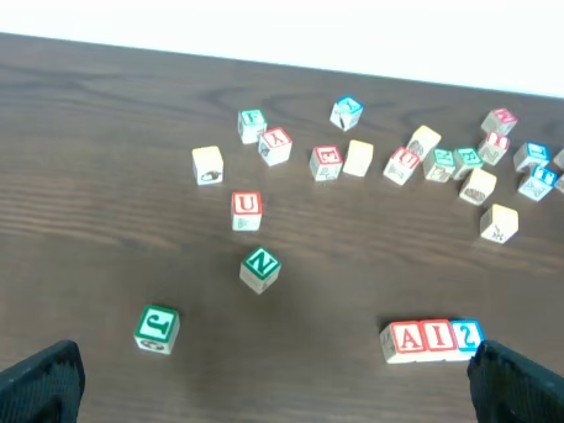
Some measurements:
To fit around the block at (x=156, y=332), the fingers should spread 0.03 m.
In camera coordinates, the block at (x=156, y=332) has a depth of 0.34 m.
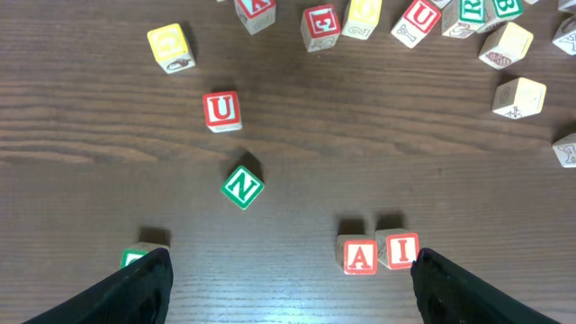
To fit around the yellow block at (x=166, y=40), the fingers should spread 0.03 m.
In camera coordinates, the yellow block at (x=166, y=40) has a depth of 0.26 m.
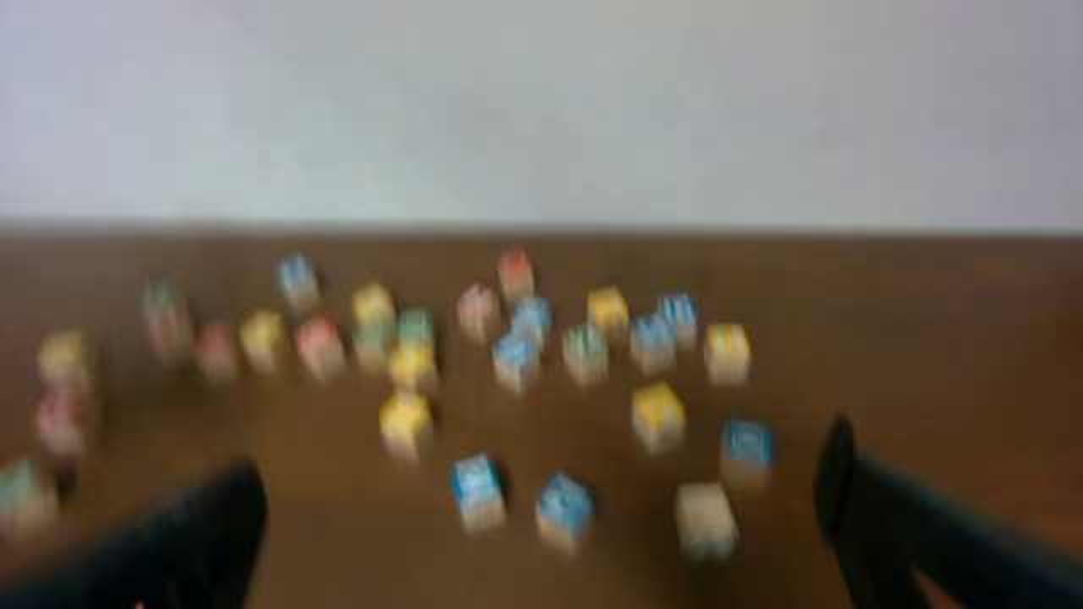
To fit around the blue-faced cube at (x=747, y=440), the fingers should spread 0.03 m.
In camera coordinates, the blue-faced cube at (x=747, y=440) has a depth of 0.40 m.
